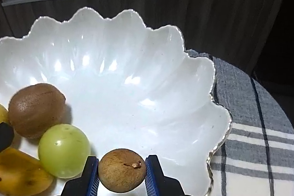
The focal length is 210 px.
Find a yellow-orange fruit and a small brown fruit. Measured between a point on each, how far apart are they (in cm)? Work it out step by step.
Yellow-orange fruit: pixel (18, 177), depth ≈ 15.9 cm
Small brown fruit: pixel (122, 170), depth ≈ 10.7 cm
Difference across the image ≈ 9.5 cm
Depth difference = 15.9 - 10.7 = 5.2 cm
Distance = √(difference across the image² + depth difference²) = √(9.5² + 5.2²) = 10.8 cm
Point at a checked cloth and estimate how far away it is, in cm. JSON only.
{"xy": [268, 145], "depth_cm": 20.6}
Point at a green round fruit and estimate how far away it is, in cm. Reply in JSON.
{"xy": [64, 150], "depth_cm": 16.6}
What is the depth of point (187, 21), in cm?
64.0
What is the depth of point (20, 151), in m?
0.184
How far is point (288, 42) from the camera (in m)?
0.448
